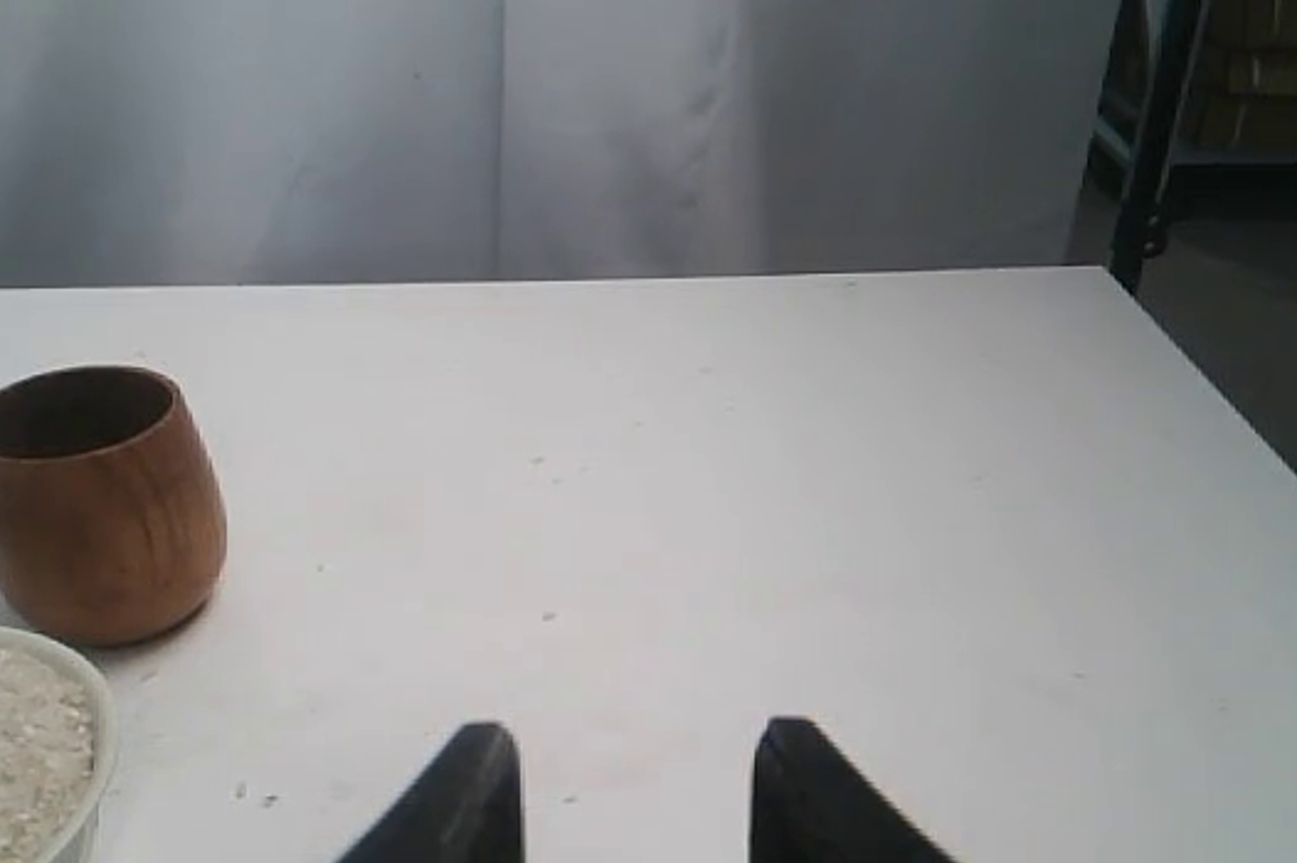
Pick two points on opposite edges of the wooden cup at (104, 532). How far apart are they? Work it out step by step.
Actual size ~ 9.9 cm
Opposite edges: (58, 372), (135, 640)
Size in pixels = sqrt((135 - 58)**2 + (640 - 372)**2) = 279 px
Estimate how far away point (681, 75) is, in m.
0.795
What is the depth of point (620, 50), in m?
0.794
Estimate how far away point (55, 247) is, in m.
0.873
